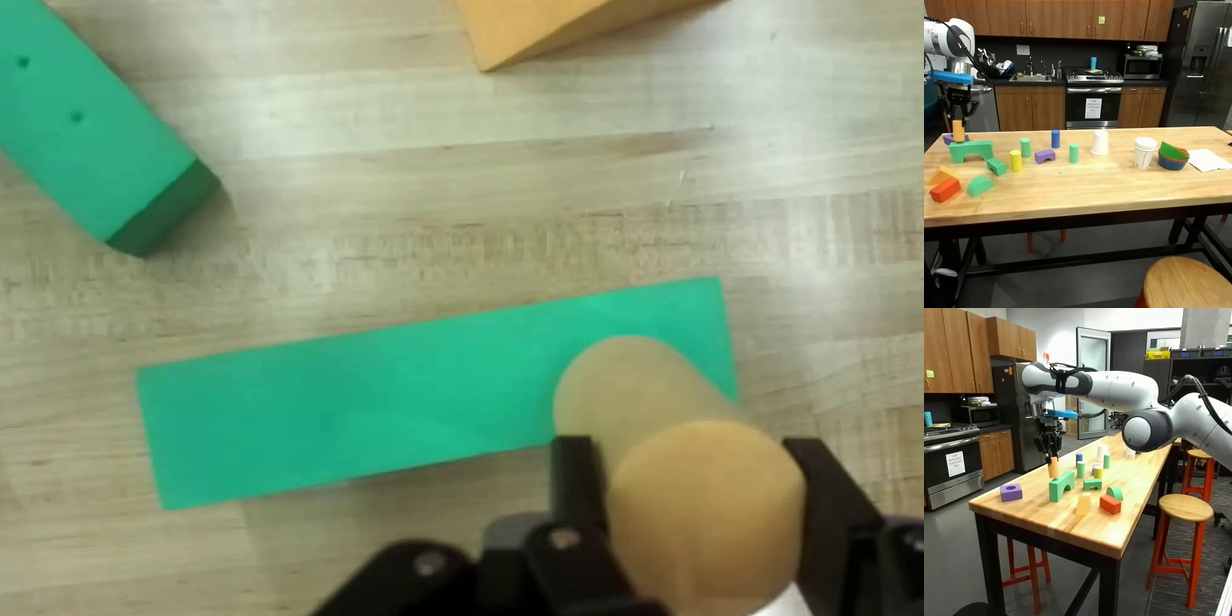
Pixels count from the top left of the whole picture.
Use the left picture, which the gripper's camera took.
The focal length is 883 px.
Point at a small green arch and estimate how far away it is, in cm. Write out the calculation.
Location: (58, 106)
Edge pixels: (14, 161), (108, 66)
Span in the image = √((108 - 14)² + (161 - 66)²) = 134 px
Physical span ≈ 3.7 cm
Distance from the camera = focal length · physical span / span in the image = 883 · 3.7 / 134 = 24.4 cm
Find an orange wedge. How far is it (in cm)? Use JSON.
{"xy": [593, 5], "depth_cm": 26.6}
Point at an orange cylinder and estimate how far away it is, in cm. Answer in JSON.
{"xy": [707, 522], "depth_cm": 14.9}
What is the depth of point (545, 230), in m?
0.304
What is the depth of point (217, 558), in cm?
29.4
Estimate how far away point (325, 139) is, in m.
0.292
